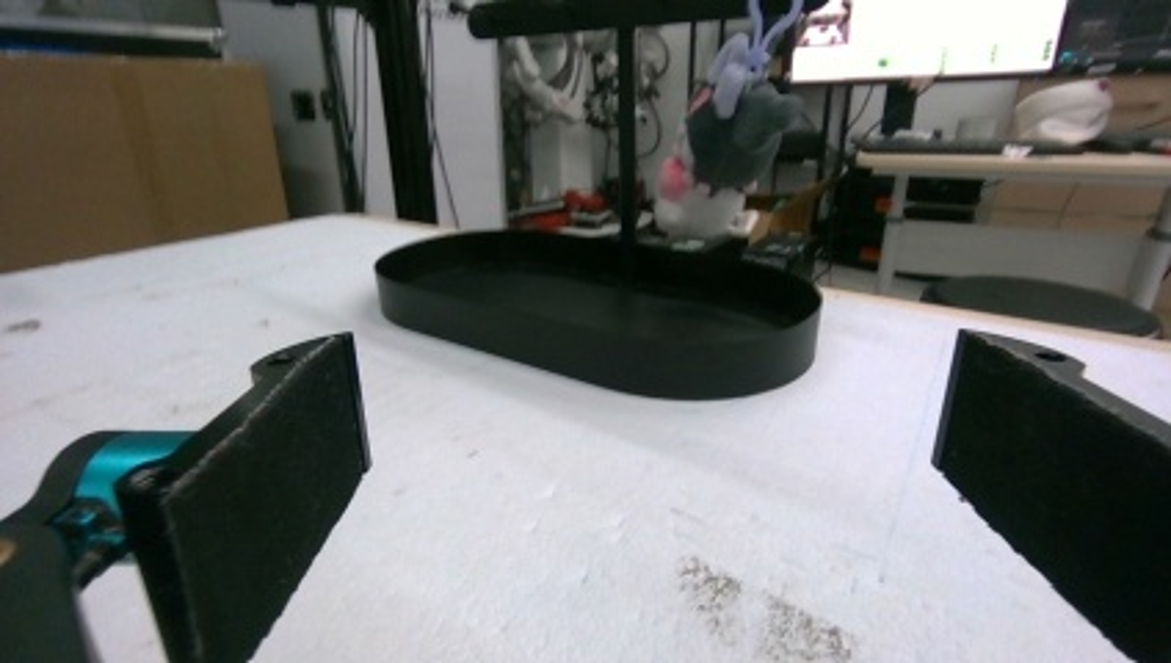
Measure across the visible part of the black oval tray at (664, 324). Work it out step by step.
Physical size ≈ 25.5 cm
Opposite edges: (377, 281), (814, 345)
Size in pixels = √((814 − 377)² + (345 − 281)²) = 442 px
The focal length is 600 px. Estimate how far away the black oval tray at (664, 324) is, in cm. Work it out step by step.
Depth = focal length × physical size / size in pixels = 600 × 25.5 / 442 = 34.6 cm
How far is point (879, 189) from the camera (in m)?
2.571
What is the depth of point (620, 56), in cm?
37.4
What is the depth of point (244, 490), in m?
0.063
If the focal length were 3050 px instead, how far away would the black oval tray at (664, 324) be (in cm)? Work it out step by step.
Depth = focal length × physical size / size in pixels = 3050 × 25.5 / 442 = 176.0 cm
